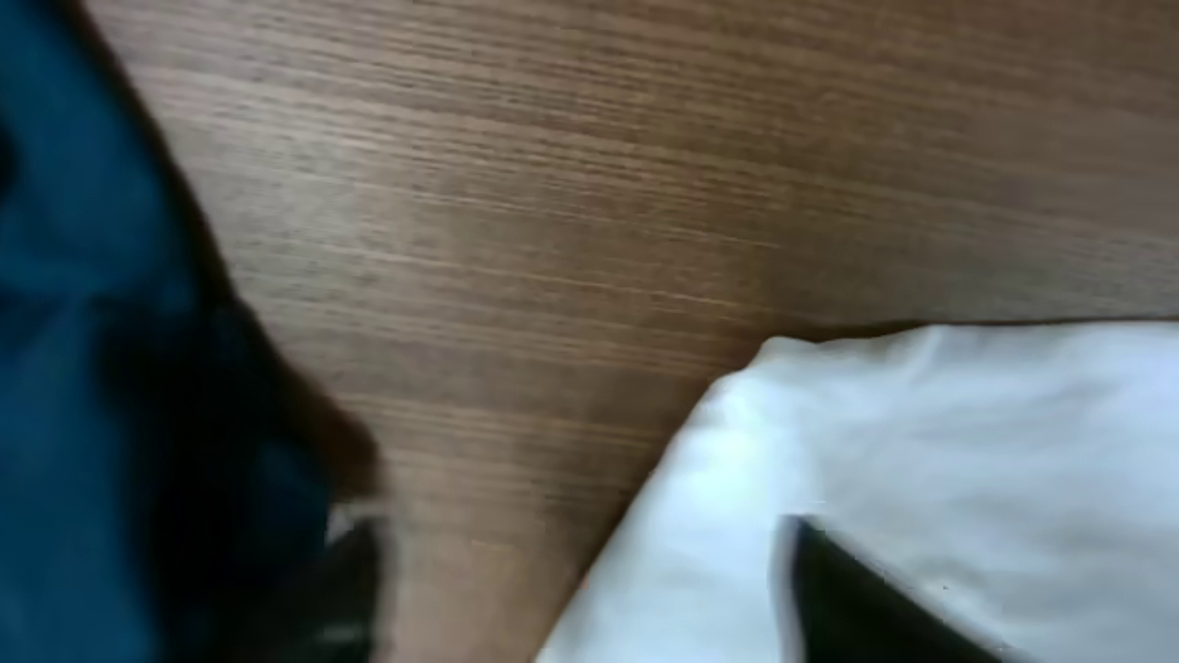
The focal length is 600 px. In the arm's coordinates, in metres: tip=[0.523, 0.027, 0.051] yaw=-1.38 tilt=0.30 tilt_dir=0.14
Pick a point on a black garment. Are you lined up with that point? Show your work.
Black garment: at (166, 487)
Going straight down, the gripper lands at: (583, 427)
Offset right in the picture ≈ -0.092 m
Offset up in the picture ≈ -0.007 m
Picture right, in the arm's axes = (cos(yaw), sin(yaw)) = (cos(-1.38), sin(-1.38)) = (0.190, -0.982)
Picture up, in the arm's axes = (-sin(yaw), cos(yaw)) = (0.982, 0.190)
Move = offset right * picture right + offset up * picture up = -0.092 * (0.190, -0.982) + (-0.007) * (0.982, 0.190) = (-0.024, 0.089) m
Goal = tip + move = (0.523, 0.027) + (-0.024, 0.089) = (0.499, 0.116) m
Length of the move = sqrt((-0.024)^2 + 0.089^2) = 0.092 m
Lined up (within 0.02 m)? 0.092 >= 0.02, so no
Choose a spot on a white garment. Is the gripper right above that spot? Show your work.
White garment: at (968, 444)
Going straight down, the gripper lands at: (583, 427)
Offset right in the picture ≈ 0.103 m
Offset up in the picture ≈ -0.005 m
Picture right, in the arm's axes = (cos(yaw), sin(yaw)) = (cos(-1.38), sin(-1.38)) = (0.190, -0.982)
Picture up, in the arm's axes = (-sin(yaw), cos(yaw)) = (0.982, 0.190)
Move = offset right * picture right + offset up * picture up = 0.103 * (0.190, -0.982) + (-0.005) * (0.982, 0.190) = (0.015, -0.102) m
Goal = tip + move = (0.523, 0.027) + (0.015, -0.102) = (0.538, -0.075) m
Length of the move = sqrt(0.015^2 + (-0.102)^2) = 0.103 m
Lined up (within 0.02 m)? 0.103 >= 0.02, so no
